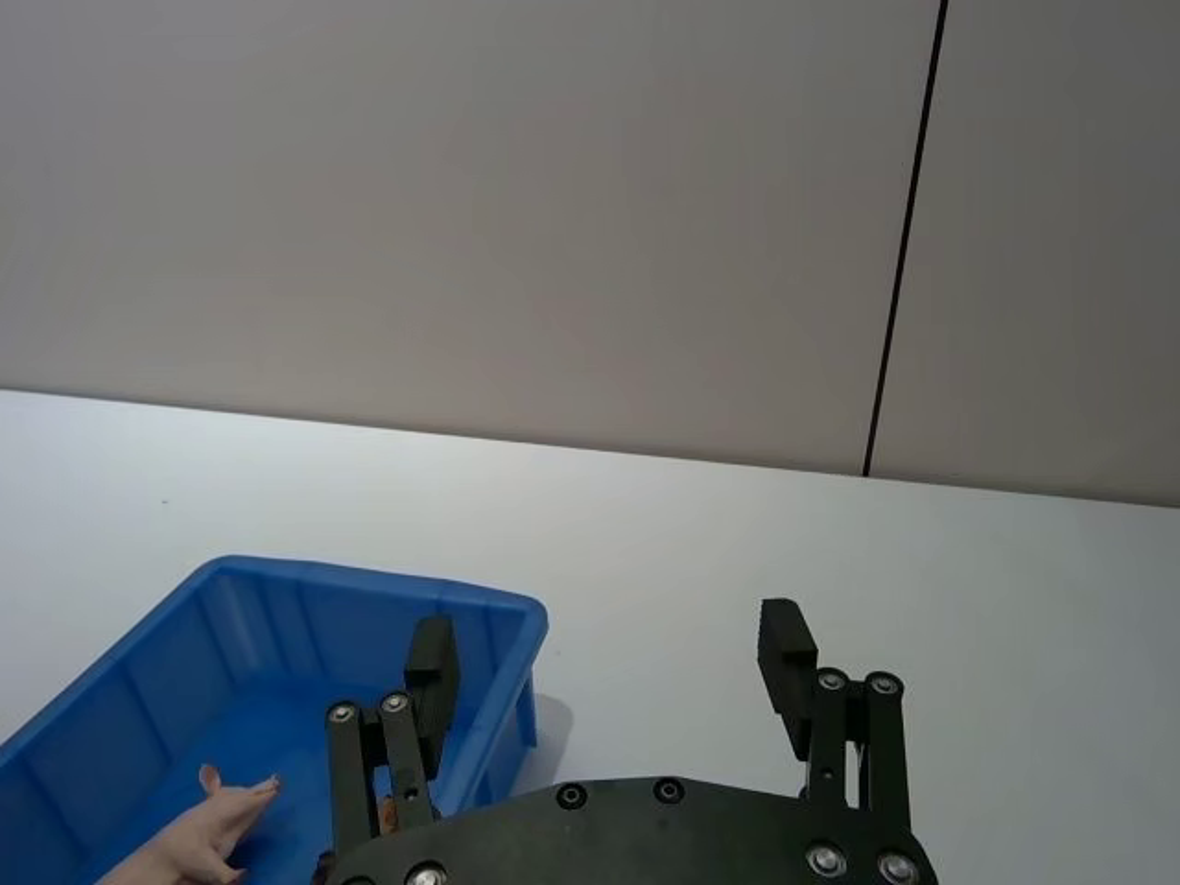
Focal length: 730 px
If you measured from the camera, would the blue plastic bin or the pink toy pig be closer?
The pink toy pig is nearer.
